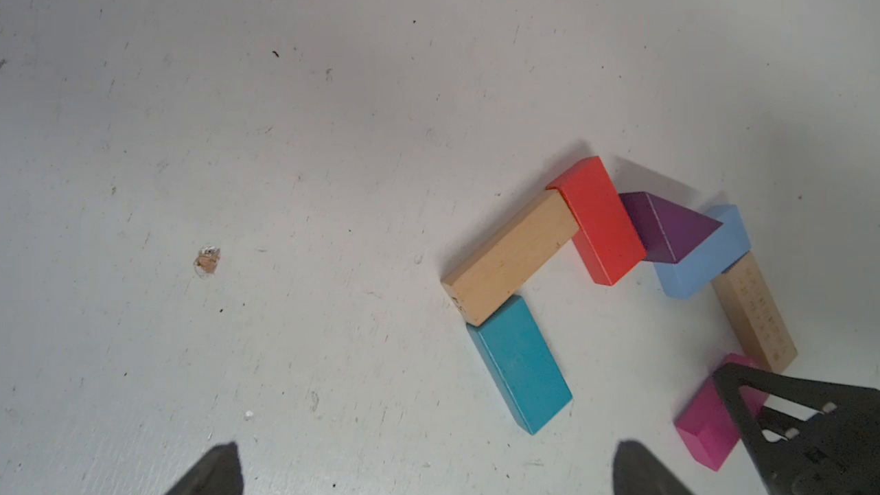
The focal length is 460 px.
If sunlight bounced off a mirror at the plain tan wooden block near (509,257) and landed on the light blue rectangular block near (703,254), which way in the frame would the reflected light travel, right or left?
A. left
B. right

B

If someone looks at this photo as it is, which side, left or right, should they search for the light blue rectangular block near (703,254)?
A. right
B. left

A

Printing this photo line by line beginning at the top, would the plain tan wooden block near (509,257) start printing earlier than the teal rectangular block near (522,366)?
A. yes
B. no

A

